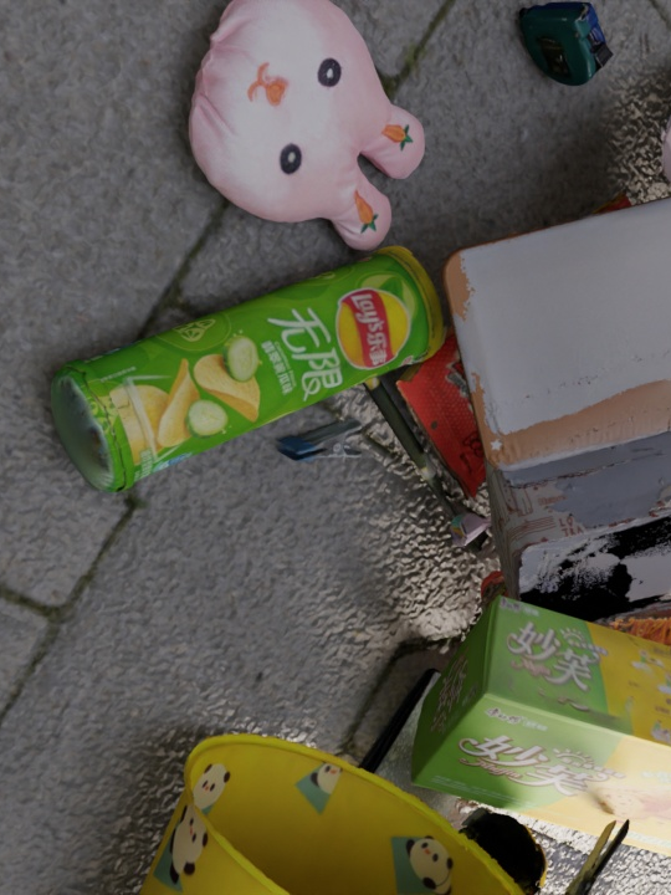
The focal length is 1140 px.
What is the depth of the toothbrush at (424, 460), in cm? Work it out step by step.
Edges: (382, 378), (481, 549)
Actual size across the line of sight ~ 13.1 cm
Size in pixels = sqrt((481 - 382)**2 + (549 - 378)**2) = 198 px
Depth = focal length * actual size / size in pixels = 1140 * 13.1 / 198 = 75.4 cm
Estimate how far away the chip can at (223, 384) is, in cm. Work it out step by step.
Edges: (59, 439), (440, 302)
Actual size across the line of sight ~ 22.4 cm
Size in pixels = sqrt((440 - 59)**2 + (439 - 302)**2) = 405 px
Depth = focal length * actual size / size in pixels = 1140 * 22.4 / 405 = 63.1 cm
